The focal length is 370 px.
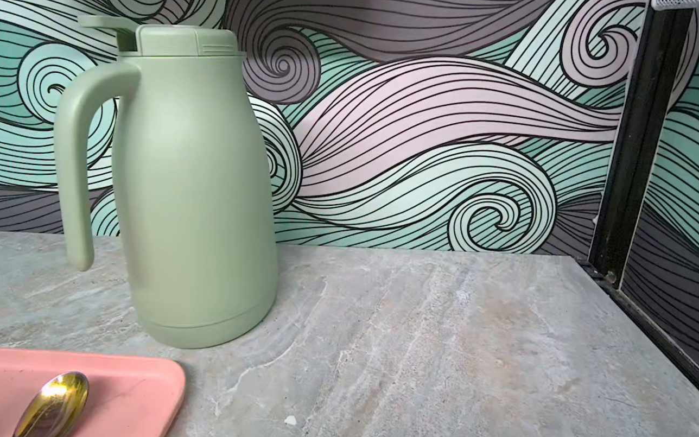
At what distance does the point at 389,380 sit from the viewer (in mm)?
296

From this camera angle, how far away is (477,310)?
37.2 centimetres

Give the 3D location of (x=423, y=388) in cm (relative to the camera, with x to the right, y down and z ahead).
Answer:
(5.5, 11.9, 29.1)

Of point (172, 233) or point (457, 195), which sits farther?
point (457, 195)

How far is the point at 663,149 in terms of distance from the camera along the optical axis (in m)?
0.414

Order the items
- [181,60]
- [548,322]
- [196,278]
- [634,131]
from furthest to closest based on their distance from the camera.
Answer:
[634,131] > [548,322] > [196,278] > [181,60]

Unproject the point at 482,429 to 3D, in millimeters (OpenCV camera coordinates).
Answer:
(90, 133, 266)

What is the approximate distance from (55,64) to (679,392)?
736 millimetres

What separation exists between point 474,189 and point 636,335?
213 mm

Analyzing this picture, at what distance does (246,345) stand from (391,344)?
125 mm

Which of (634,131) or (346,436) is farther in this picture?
(634,131)

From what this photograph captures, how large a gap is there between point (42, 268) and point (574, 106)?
65.1 centimetres

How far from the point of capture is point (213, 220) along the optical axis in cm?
28.7

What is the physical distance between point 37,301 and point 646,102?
67.4 cm

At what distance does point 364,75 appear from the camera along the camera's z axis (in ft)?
1.418

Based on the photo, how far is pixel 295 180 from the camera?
1.595 ft

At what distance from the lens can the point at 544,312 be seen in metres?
0.371

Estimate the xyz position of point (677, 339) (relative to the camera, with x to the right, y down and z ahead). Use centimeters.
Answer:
(33.2, 11.2, 39.7)

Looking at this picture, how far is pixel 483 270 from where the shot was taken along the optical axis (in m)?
0.418

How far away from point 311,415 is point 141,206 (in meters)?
0.190

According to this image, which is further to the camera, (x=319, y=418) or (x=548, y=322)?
(x=548, y=322)

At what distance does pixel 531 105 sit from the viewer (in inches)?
17.45

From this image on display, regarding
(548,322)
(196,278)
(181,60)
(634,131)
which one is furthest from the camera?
(634,131)
